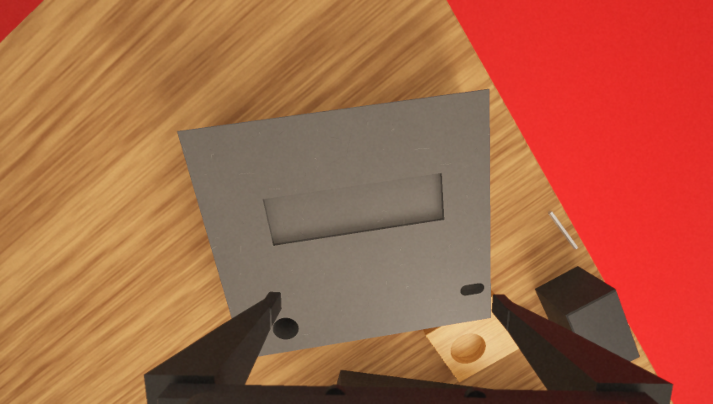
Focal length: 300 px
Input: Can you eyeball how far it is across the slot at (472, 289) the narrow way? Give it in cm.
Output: 1
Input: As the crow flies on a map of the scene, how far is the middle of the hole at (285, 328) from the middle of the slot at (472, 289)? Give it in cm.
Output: 15
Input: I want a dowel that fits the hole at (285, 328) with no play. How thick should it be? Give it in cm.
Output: 2
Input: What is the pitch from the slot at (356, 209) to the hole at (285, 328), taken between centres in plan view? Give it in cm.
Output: 11
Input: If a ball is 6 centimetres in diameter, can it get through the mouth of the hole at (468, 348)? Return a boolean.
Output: false
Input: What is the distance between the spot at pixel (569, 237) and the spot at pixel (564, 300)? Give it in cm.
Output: 6
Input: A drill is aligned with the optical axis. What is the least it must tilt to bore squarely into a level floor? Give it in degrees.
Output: 16
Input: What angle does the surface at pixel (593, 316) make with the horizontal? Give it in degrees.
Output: 0
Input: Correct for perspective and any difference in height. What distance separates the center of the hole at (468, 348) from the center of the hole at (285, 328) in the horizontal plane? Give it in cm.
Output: 17
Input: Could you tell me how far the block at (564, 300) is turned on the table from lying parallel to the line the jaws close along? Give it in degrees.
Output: 60
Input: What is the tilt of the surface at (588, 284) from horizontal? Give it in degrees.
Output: 90
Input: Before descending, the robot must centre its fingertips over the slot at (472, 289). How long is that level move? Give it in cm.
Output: 9
